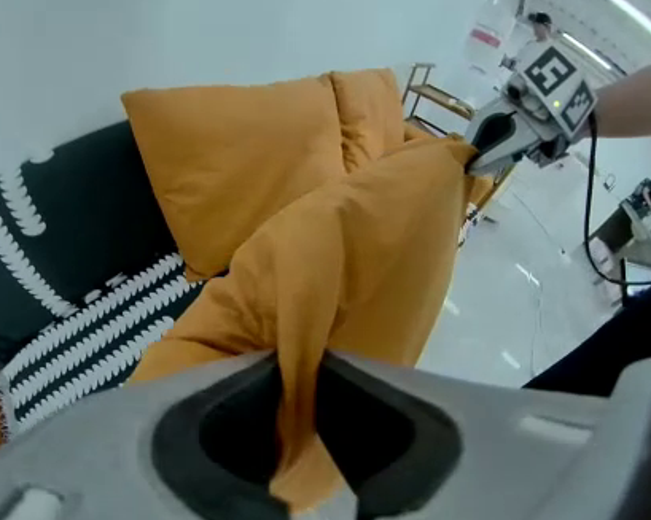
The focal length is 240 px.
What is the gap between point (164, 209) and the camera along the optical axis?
1.307 ft

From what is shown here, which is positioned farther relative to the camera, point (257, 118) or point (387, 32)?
point (387, 32)

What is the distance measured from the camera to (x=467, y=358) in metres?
1.06

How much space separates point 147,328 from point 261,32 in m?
0.73

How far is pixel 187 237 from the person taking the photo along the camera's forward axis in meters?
0.44

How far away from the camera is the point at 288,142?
0.48m

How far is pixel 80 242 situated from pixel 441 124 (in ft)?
6.28

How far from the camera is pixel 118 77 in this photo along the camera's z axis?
0.880 feet

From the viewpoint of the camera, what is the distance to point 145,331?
1.371 feet

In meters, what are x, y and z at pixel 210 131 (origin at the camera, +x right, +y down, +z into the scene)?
(-0.208, -0.236, 0.373)

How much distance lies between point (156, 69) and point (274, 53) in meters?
0.32

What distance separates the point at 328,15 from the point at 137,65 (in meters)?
0.56

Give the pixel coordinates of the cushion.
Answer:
(349,248)

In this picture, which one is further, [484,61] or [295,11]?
[484,61]

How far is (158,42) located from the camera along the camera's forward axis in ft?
0.91

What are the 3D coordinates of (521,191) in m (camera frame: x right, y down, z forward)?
(1.641, -0.525, 1.681)

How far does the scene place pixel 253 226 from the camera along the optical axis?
1.645 feet
